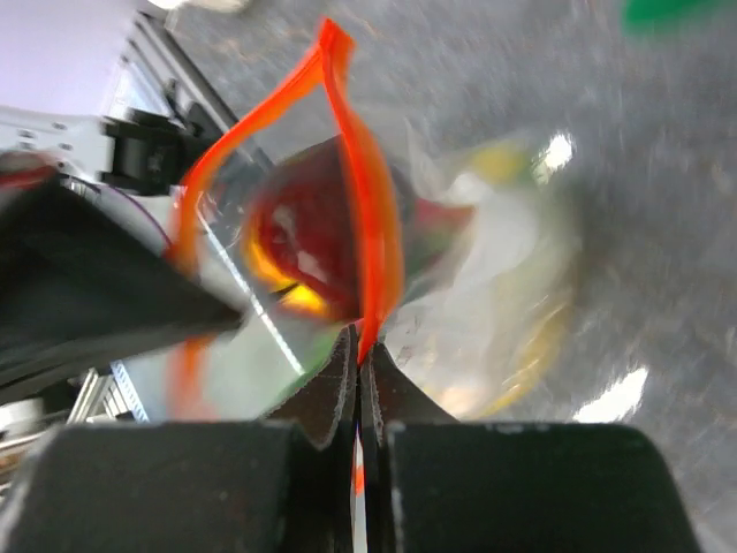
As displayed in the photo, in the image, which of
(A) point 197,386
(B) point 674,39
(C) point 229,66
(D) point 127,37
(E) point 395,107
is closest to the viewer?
(B) point 674,39

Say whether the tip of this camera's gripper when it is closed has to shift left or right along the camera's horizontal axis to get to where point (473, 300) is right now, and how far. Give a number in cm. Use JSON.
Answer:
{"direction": "right", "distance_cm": 9.0}

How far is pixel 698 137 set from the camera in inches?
11.39

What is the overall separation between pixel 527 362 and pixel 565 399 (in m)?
0.039

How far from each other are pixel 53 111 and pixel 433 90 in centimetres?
65.2

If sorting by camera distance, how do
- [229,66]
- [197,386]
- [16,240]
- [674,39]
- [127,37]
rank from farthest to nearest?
[127,37] > [197,386] > [229,66] > [674,39] > [16,240]

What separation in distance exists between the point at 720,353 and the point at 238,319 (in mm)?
302

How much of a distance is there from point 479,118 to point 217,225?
1.212 ft

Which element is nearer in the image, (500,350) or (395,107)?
(500,350)

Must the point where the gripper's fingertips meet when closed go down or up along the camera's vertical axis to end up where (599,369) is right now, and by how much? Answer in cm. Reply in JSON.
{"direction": "down", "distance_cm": 4.7}

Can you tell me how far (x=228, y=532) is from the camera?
0.097ft

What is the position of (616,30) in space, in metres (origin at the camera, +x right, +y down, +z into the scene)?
(0.176, -0.174, 0.313)

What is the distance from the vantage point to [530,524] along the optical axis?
30 millimetres

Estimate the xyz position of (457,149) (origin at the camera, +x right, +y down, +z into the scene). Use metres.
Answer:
(0.079, -0.111, 0.388)

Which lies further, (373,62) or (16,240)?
(373,62)

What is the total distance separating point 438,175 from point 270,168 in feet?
0.687

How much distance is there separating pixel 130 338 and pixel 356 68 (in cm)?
37.4

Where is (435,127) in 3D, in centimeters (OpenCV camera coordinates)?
(6.2, -13.4, 39.9)

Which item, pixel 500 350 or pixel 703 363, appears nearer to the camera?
pixel 703 363

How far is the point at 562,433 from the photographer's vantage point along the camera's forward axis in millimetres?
34

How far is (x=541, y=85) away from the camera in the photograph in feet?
1.130

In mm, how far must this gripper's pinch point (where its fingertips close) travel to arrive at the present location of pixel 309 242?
47

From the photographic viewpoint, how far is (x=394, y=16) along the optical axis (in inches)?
16.44

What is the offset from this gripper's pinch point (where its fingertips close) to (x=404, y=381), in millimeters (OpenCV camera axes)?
(10, 2, -49)

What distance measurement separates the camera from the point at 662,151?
0.987 ft

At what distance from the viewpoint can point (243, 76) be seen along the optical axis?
0.548 m

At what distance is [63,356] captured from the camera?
15.3 cm
